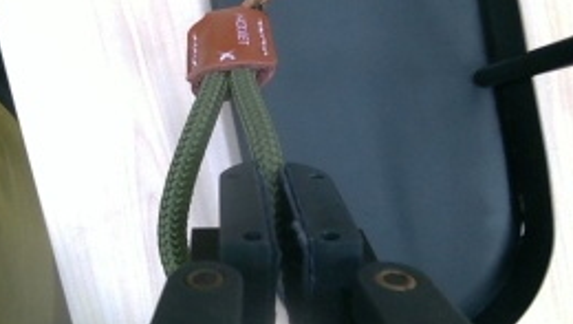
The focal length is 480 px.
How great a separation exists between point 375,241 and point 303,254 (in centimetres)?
22.0

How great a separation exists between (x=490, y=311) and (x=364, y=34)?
0.17 meters

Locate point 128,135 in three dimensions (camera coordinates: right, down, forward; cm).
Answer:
(-9.6, -1.6, 28.2)

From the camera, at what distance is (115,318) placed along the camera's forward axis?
0.29 m

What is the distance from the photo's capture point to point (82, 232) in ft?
0.93

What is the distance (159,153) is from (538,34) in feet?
0.75

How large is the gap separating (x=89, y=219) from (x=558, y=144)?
0.923 ft

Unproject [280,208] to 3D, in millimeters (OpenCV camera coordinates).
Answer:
(-1, 10, 99)

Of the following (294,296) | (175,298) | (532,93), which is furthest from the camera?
(532,93)

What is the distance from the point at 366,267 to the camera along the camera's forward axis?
75 mm

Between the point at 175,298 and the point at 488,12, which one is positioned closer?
the point at 175,298

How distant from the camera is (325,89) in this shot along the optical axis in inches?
11.29

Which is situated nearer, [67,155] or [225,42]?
[225,42]

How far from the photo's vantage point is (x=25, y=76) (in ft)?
0.91

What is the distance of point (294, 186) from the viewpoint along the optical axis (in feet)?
0.32

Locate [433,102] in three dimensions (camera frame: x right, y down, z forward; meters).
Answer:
(0.083, -0.034, 0.289)

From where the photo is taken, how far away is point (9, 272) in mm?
316

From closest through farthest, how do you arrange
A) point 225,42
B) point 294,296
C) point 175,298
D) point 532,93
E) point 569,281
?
point 175,298, point 294,296, point 225,42, point 532,93, point 569,281

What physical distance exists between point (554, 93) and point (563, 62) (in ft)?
0.29

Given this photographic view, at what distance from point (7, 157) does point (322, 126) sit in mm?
225

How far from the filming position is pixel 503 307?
27.8 centimetres

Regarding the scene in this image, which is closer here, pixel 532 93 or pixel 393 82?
pixel 532 93

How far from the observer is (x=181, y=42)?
0.28 meters
